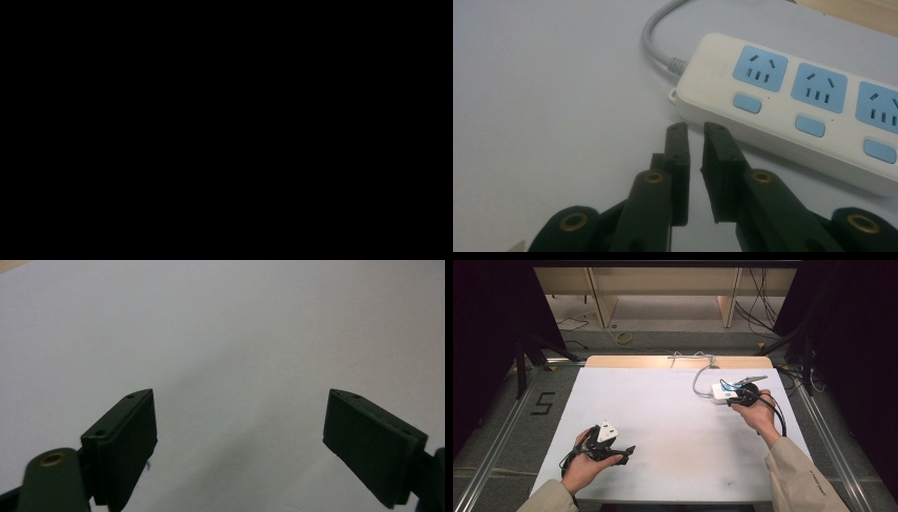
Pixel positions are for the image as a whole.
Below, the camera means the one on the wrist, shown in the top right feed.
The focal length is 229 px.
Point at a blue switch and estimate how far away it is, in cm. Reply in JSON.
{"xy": [746, 103], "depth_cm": 15.4}
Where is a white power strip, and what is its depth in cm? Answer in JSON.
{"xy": [789, 99], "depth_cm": 15.4}
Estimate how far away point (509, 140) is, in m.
0.18
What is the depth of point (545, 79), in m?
0.20
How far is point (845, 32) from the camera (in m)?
0.22
